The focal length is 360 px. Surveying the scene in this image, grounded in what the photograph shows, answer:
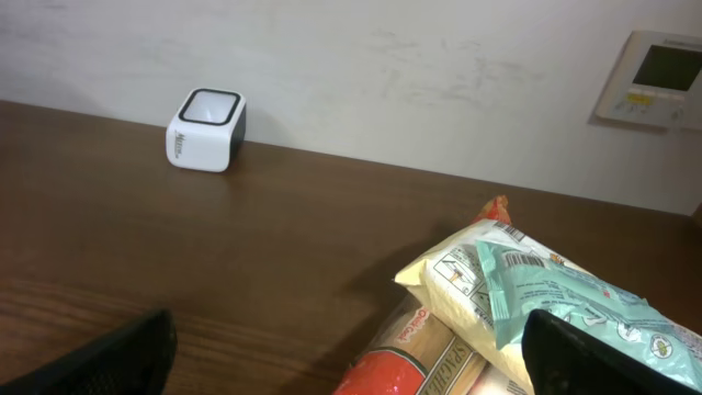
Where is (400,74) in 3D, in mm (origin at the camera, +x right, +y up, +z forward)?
(83, 192, 558)

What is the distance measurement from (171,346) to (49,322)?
266 mm

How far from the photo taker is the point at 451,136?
1.965 feet

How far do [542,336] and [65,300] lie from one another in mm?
356

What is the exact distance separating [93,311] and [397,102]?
480 mm

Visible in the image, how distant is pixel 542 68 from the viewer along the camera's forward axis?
0.533 metres

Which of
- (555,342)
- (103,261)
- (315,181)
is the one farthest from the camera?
(315,181)

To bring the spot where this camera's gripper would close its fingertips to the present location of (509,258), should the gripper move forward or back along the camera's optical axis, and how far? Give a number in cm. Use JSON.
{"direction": "forward", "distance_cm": 14.8}

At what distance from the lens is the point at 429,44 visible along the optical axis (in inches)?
20.99

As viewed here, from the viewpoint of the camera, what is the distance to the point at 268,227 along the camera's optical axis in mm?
422

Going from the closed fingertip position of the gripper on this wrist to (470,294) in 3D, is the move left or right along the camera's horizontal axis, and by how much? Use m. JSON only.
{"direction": "right", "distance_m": 0.083}

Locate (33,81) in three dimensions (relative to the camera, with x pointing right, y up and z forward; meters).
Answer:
(-0.562, 0.205, 0.630)

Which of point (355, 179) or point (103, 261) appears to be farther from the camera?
point (355, 179)

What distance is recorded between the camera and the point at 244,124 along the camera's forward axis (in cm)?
59.9

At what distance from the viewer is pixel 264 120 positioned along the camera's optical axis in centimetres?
62.1

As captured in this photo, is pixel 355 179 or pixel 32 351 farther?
pixel 355 179

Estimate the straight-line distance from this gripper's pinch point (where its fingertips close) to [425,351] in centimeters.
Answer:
16.0

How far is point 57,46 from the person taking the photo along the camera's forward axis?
59.7 centimetres

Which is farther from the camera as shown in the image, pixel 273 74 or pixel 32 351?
pixel 273 74

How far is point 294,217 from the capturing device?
1.471 ft

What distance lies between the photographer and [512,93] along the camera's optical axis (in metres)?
0.555

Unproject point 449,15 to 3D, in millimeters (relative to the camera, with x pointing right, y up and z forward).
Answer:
(146, 260, 511)

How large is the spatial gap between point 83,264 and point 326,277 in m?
0.229

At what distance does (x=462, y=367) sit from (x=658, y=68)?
1.800 ft

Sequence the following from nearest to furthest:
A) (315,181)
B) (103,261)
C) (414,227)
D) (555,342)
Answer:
(555,342), (103,261), (414,227), (315,181)

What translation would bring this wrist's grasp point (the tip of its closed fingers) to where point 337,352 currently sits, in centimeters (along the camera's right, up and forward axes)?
(-0.8, -9.2, 19.2)

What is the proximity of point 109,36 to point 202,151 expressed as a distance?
0.279 m
